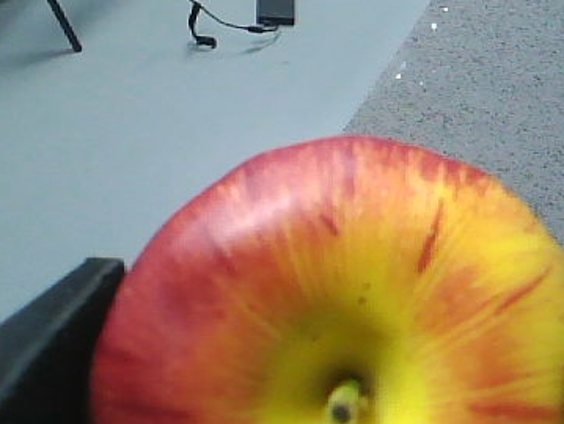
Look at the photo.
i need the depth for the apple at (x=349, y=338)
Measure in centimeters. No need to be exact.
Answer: 10cm
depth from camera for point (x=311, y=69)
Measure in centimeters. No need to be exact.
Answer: 194cm
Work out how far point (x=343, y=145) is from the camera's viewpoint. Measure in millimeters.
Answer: 109mm
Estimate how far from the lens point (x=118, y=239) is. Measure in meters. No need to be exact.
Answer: 1.63m
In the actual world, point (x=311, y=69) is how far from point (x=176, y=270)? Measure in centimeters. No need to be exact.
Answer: 187cm
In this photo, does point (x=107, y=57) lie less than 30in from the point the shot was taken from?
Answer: No
